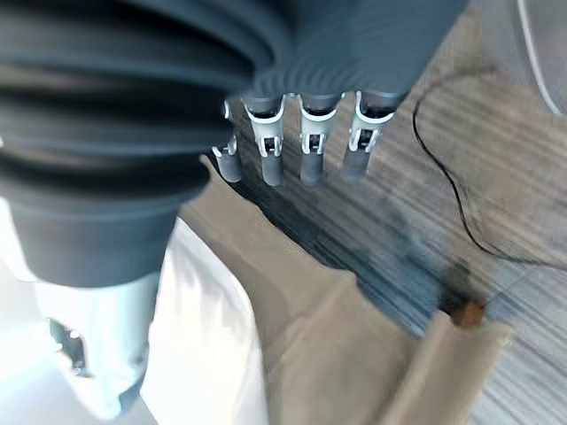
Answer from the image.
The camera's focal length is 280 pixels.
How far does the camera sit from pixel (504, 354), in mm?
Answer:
705 millimeters.
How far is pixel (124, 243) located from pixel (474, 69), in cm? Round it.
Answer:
71 centimeters.
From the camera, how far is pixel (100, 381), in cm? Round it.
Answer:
14 centimeters.
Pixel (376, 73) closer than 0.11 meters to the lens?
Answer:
Yes.
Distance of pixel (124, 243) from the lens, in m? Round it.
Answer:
0.07 meters.
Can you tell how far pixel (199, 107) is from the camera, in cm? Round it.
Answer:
6 centimeters.
